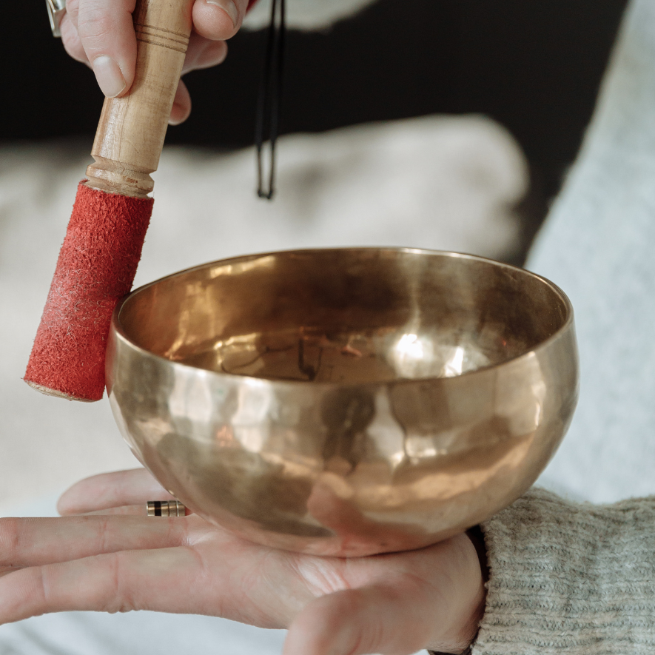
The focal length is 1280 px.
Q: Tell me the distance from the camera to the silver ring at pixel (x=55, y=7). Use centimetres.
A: Approx. 48.4 cm
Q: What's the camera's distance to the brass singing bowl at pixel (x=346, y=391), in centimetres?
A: Approx. 34.4 cm
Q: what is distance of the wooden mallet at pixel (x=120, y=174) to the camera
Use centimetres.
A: Approx. 42.5 cm
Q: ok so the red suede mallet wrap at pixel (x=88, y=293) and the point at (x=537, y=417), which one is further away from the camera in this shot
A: The red suede mallet wrap at pixel (x=88, y=293)
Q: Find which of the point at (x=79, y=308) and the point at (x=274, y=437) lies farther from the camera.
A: The point at (x=79, y=308)
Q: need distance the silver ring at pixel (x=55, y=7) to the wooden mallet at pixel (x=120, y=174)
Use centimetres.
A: Approx. 9.6 cm
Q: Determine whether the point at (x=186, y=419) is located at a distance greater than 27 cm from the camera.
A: Yes
